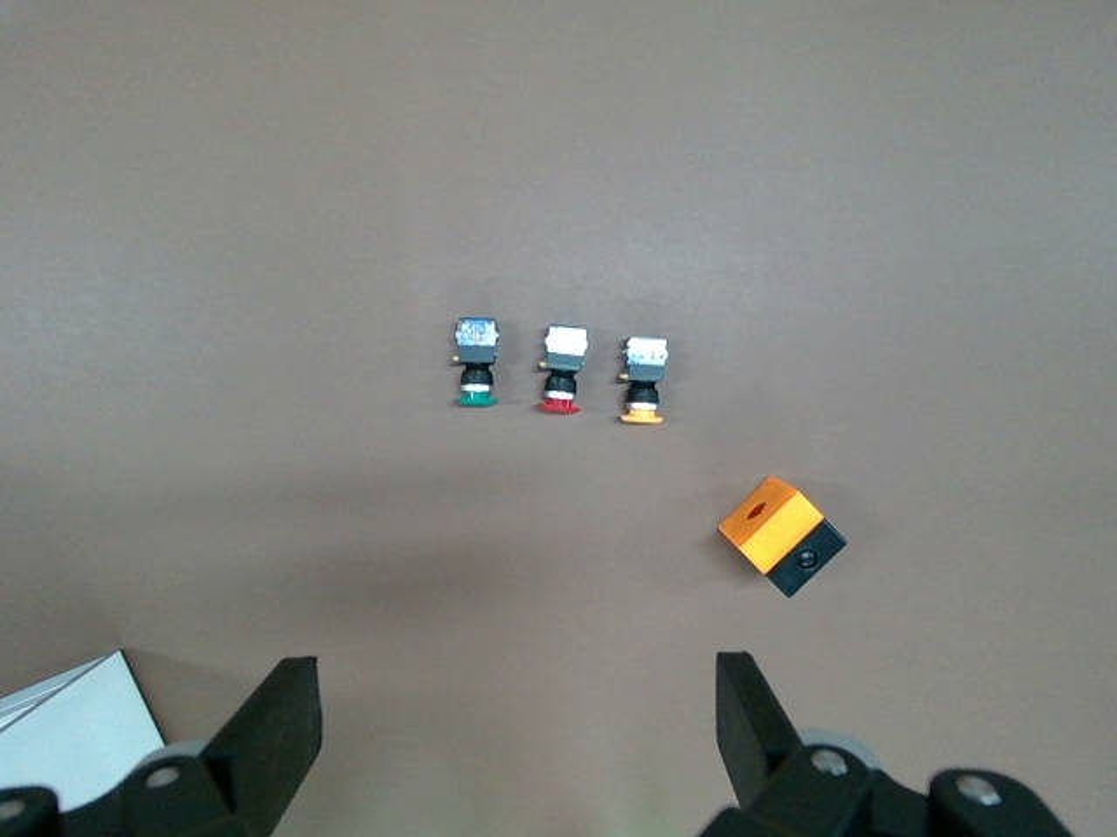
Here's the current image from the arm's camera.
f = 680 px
Any idea how wide the block at [777, 527] is?
(A) 89 millimetres (B) 189 millimetres
(A) 89 millimetres
depth from camera for the block at [777, 527]
(A) 307 millimetres (B) 1079 millimetres (C) 575 millimetres (D) 164 millimetres
(C) 575 millimetres
